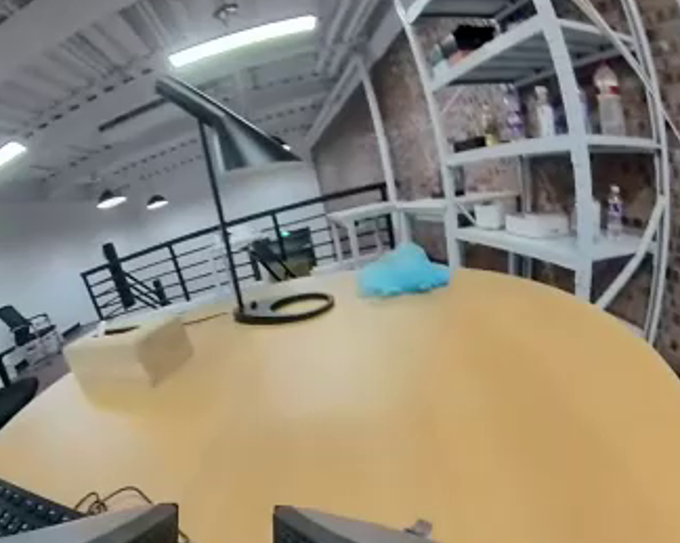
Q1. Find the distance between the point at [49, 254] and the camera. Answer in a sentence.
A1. Seen from the camera, the point at [49, 254] lies at a depth of 405.9 centimeters.

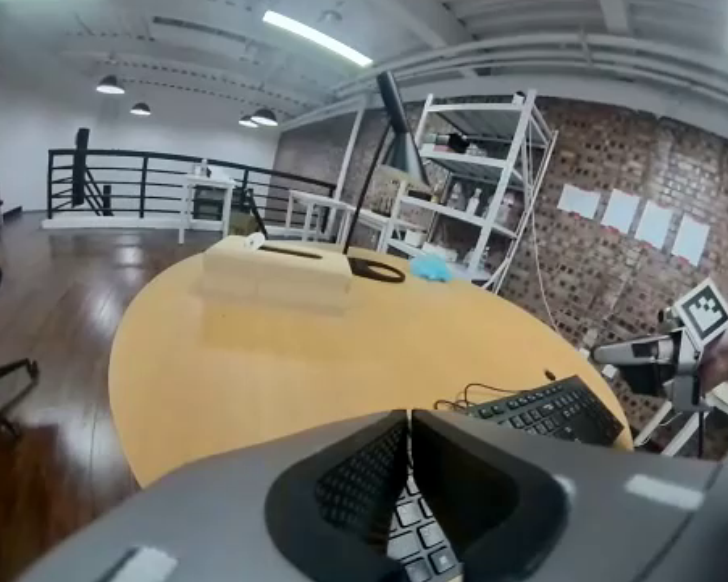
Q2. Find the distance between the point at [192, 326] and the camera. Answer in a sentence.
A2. Seen from the camera, the point at [192, 326] lies at a depth of 29.6 centimeters.

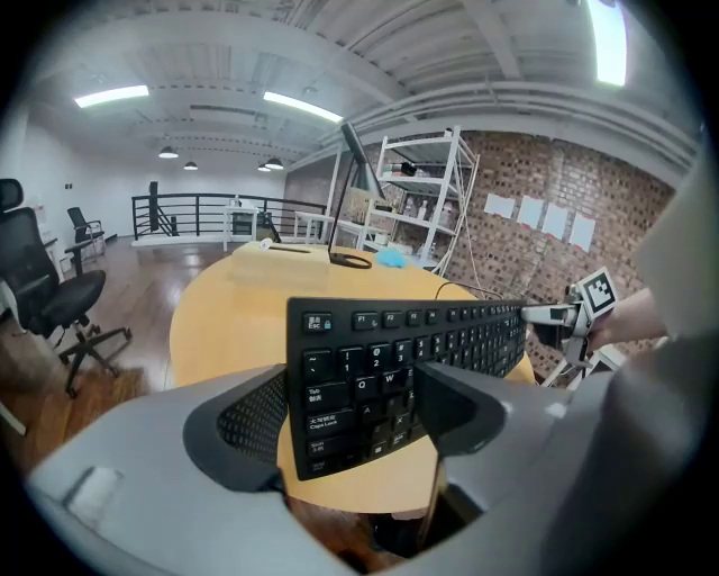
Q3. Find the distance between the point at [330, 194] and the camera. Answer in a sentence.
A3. Seen from the camera, the point at [330, 194] lies at a depth of 354.7 centimeters.

